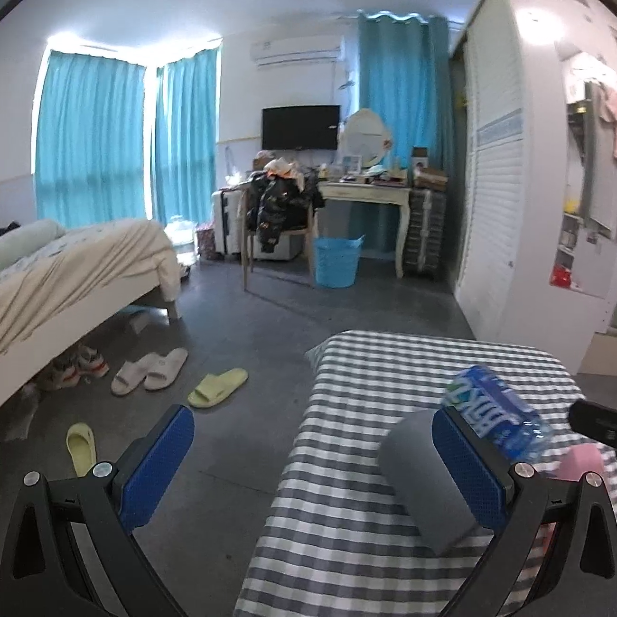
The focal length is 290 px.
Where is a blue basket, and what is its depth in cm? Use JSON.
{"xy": [337, 256], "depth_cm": 185.6}
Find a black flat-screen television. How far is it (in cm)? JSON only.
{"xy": [308, 127], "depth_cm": 216.1}
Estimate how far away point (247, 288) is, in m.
1.96
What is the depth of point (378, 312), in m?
1.67
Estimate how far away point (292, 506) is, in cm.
19.8
